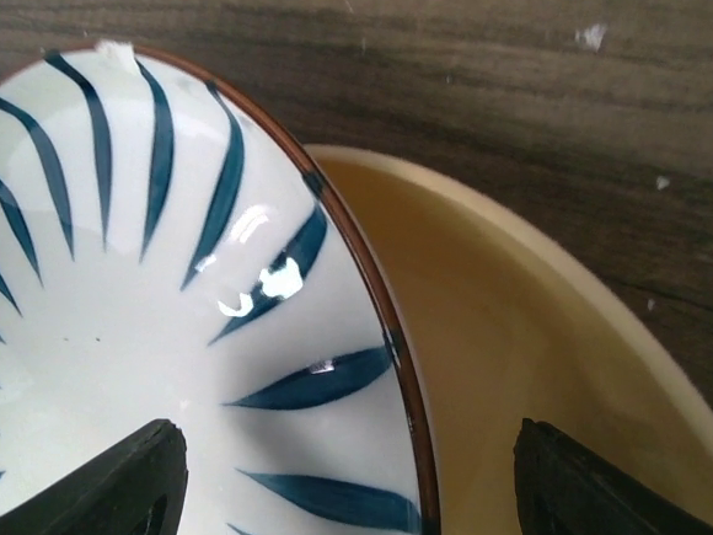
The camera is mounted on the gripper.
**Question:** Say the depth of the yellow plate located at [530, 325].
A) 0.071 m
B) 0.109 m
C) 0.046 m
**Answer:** B

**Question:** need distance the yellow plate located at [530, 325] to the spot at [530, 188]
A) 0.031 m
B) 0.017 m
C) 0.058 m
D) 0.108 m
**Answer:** A

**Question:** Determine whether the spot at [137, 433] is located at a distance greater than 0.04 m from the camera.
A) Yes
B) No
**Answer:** A

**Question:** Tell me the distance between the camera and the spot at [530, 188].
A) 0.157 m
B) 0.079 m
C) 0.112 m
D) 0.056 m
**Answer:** C

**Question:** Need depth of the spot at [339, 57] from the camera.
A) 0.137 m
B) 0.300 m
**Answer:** A

